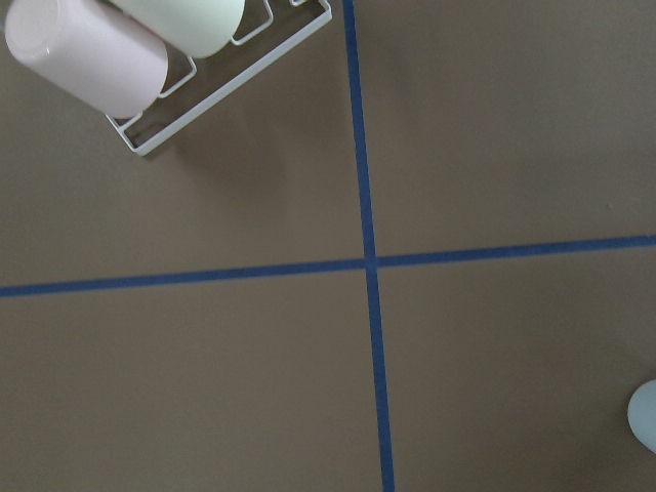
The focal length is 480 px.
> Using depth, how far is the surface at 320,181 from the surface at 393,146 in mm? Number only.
73
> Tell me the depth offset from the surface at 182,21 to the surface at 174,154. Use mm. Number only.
111
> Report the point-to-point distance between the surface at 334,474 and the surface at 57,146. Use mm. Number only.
392
